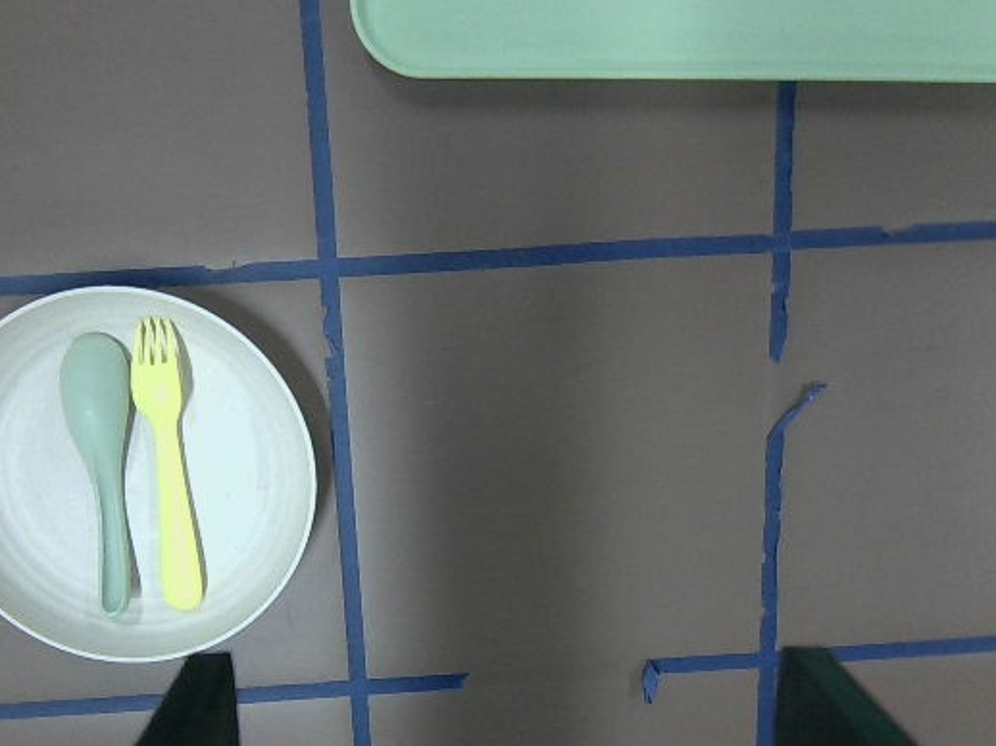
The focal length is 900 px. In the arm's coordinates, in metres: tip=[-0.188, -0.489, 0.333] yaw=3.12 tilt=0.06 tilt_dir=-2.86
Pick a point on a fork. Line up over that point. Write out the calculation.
Fork: pixel (156, 360)
Where the gripper would land: (440, 412)
Offset right in the picture ≈ -0.145 m
Offset up in the picture ≈ 0.032 m
Picture right, in the arm's axes = (cos(yaw), sin(yaw)) = (cos(3.12), sin(3.12)) = (-1.000, 0.022)
Picture up, in the arm's axes = (-sin(yaw), cos(yaw)) = (-0.022, -1.000)
Move = offset right × picture right + offset up × picture up = -0.145 × (-1.000, 0.022) + 0.032 × (-0.022, -1.000) = (0.144, -0.035) m
Goal = tip + move = (-0.188, -0.489) + (0.144, -0.035) = (-0.044, -0.524) m
Distance to move = √(0.144² + (-0.035)²) = 0.148 m
Already lined up (within 0.02 m)? 0.148 ≥ 0.02, so no
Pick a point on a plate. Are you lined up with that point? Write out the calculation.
Plate: pixel (14, 510)
Where the gripper would land: (440, 412)
Offset right in the picture ≈ -0.231 m
Offset up in the picture ≈ -0.048 m
Picture right, in the arm's axes = (cos(yaw), sin(yaw)) = (cos(3.12), sin(3.12)) = (-1.000, 0.022)
Picture up, in the arm's axes = (-sin(yaw), cos(yaw)) = (-0.022, -1.000)
Move = offset right × picture right + offset up × picture up = -0.231 × (-1.000, 0.022) + (-0.048) × (-0.022, -1.000) = (0.232, 0.043) m
Goal = tip + move = (-0.188, -0.489) + (0.232, 0.043) = (0.044, -0.446) m
Distance to move = √(0.232² + 0.043²) = 0.236 m
Lined up (within 0.02 m)? 0.236 ≥ 0.02, so no
